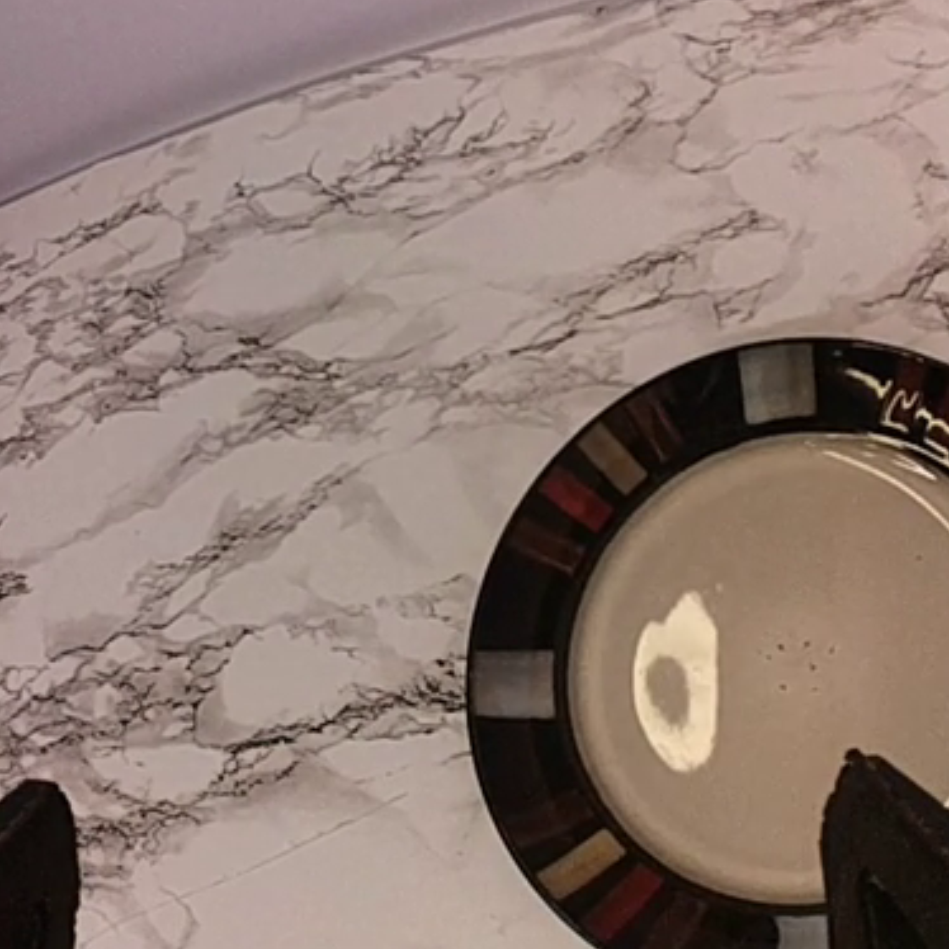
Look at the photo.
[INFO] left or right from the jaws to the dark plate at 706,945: Right
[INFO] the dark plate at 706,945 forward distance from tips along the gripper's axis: 6.2 centimeters
